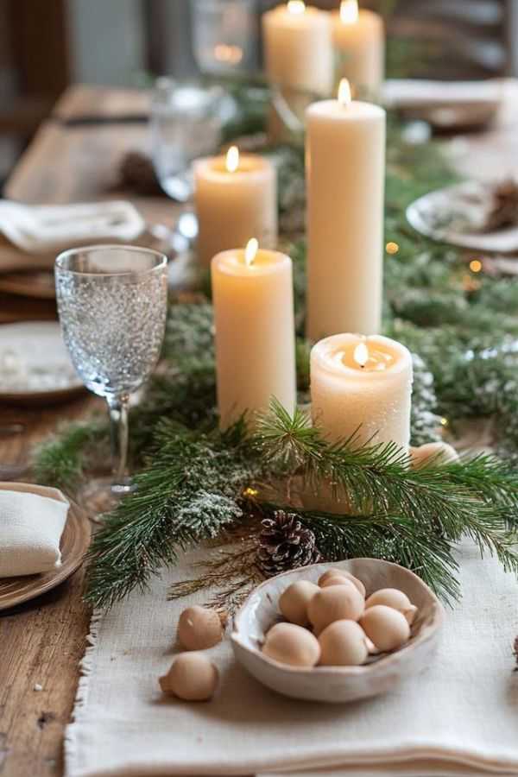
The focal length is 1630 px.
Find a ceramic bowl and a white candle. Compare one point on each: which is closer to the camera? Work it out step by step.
Ceramic bowl: pixel (337, 676), depth ≈ 95.8 cm
White candle: pixel (345, 216), depth ≈ 132.8 cm
Compare the depths: 95.8 < 132.8
Closer: ceramic bowl
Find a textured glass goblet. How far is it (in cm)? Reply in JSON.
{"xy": [112, 326], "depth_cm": 117.7}
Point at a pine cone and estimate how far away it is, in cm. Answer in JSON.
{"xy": [285, 544], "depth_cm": 108.6}
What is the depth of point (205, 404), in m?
1.315
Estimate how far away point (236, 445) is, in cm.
120.3
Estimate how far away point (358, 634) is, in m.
0.974
